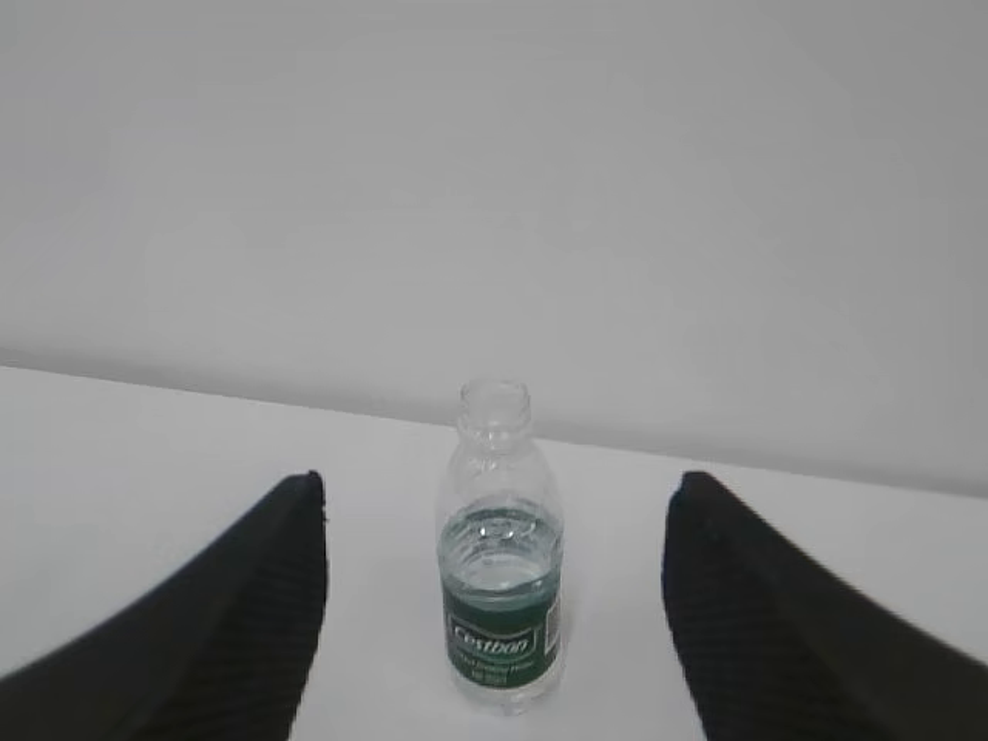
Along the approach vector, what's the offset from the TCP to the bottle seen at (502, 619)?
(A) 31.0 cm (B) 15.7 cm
(B)
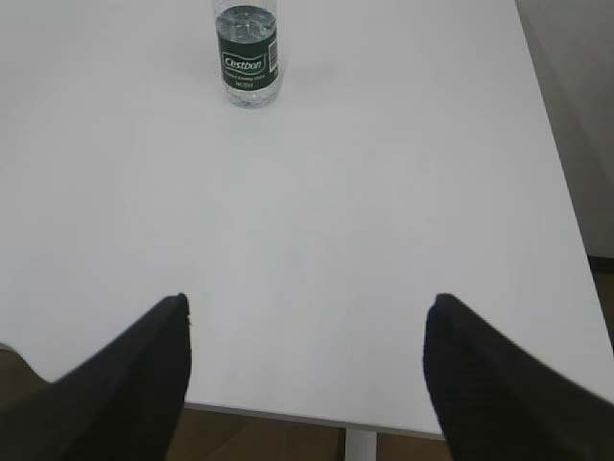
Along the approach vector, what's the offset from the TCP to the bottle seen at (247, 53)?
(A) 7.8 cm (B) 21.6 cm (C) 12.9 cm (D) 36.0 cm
(D)
